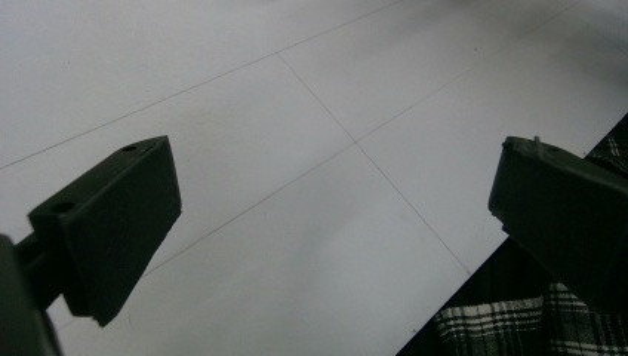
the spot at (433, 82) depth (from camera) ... 0.26m
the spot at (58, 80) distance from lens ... 0.20m
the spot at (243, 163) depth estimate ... 0.20m
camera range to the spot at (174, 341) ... 0.15m
